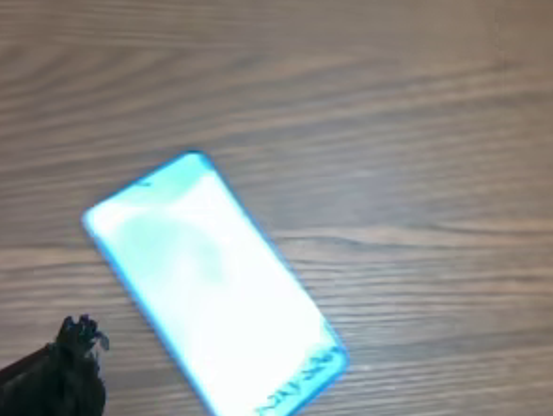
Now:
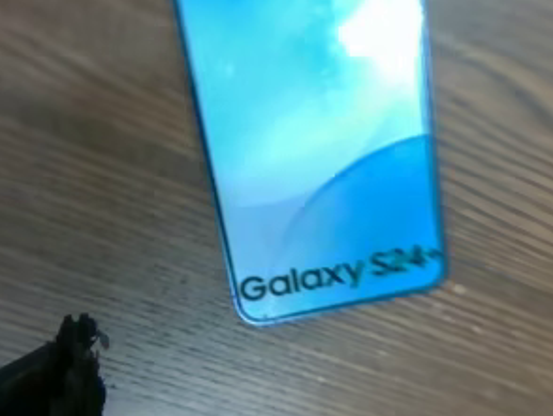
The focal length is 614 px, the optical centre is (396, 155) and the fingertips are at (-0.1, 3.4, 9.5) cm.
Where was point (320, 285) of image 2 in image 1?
[278, 402]
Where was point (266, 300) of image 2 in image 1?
out of view
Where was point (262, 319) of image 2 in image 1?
out of view
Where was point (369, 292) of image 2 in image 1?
[307, 394]
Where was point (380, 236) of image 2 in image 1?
[296, 354]
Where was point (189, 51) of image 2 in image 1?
[142, 308]
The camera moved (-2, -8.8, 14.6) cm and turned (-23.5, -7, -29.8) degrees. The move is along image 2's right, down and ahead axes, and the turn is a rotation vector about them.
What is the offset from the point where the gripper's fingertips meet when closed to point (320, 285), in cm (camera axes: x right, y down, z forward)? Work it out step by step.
In image 1: (278, 402)
Lens distortion: small
With the camera's turn undone = (278, 402) rotated by (23.5, 7, 29.8) degrees = (320, 82)
Parallax in y = 82 - 285 = -203 px
Pixels from centre = 82 - 155 = -73 px
Depth = (focal length * move down - pixels from centre * move ahead) / parallax = (614 * (-8.8) - (-73) * 14.6) / (-203) = (-5403.2 - (-1065.8)) / (-203) = -4337.4 / (-203) = 21.4 cm
Right of the camera = (x - centre x) * depth / focal length = (320 - 396) * 21.4 / 614 = -2.6 cm
Down from the camera = (y - centre y) * depth / focal length = (285 - 155) * 21.4 / 614 = 4.5 cm
From the fingertips = (right, down, depth) - fingertips = (-2.6, 4.5, 21.4) - (-0.1, 3.4, 9.5) = (-2.5, 1.1, 11.9) cm
If I closed now, would that point be between the fingertips? no
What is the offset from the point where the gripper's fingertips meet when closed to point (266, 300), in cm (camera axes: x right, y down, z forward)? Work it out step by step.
In image 1: out of view, so can't triangulate
Depth: about 21.2 cm
Right of the camera = (x - centre x) * depth / focal length = (266 - 396) * 21.2 / 614 = -4.5 cm
Down from the camera = (y - centre y) * depth / focal length = (300 - 155) * 21.2 / 614 = 5.0 cm
From the fingertips = (right, down, depth) - fingertips = (-4.5, 5.0, 21.2) - (-0.1, 3.4, 9.5) = (-4.4, 1.6, 11.7) cm
If I closed now, would that point be between the fingertips? no
